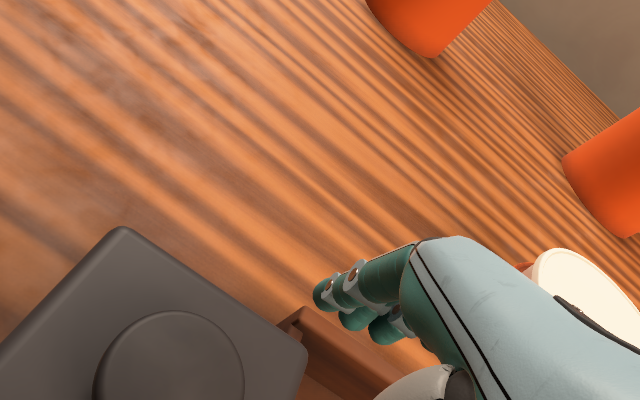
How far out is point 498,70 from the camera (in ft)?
3.911

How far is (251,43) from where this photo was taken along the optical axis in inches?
22.26

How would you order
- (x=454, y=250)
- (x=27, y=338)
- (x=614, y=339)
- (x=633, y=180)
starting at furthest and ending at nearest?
(x=633, y=180) → (x=27, y=338) → (x=454, y=250) → (x=614, y=339)

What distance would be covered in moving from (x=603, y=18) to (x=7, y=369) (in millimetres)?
2345

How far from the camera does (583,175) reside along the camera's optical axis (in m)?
0.988

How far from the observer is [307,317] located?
0.307 m

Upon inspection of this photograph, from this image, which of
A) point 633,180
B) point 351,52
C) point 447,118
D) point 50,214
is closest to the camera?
point 50,214

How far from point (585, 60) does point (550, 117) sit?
1.046 meters

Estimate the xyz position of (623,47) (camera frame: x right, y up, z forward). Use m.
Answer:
(1.339, 0.673, 1.945)

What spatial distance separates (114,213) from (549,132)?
112.7cm

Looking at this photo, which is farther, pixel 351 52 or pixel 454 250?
pixel 351 52

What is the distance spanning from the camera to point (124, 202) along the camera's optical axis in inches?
13.44

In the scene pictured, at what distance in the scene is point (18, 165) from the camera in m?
0.310

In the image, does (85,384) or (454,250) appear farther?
(85,384)

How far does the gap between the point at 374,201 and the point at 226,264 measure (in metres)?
0.227

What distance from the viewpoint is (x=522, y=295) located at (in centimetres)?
10.0

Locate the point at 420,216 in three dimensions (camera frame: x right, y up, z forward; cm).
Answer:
(13.1, -2.1, 57.4)

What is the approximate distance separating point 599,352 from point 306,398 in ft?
0.952

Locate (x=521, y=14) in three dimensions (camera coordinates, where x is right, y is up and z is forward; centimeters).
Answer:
(90.5, 83.3, 197.9)

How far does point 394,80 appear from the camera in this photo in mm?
761

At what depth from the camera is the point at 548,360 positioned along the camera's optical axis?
0.254 feet

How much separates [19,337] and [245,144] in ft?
0.943

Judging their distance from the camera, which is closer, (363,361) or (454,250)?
(454,250)
